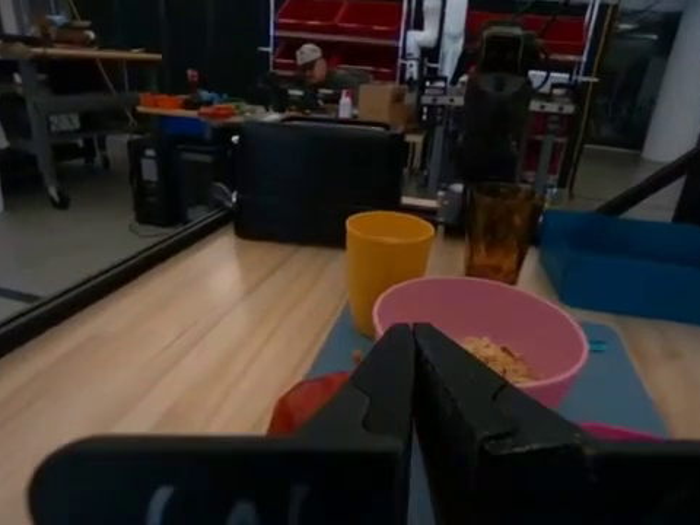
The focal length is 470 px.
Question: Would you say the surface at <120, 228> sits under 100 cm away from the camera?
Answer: no

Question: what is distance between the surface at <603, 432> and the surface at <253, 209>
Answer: Around 48.9 cm.

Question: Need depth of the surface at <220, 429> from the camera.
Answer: About 32.6 cm.

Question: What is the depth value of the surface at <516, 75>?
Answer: 53.2 cm.

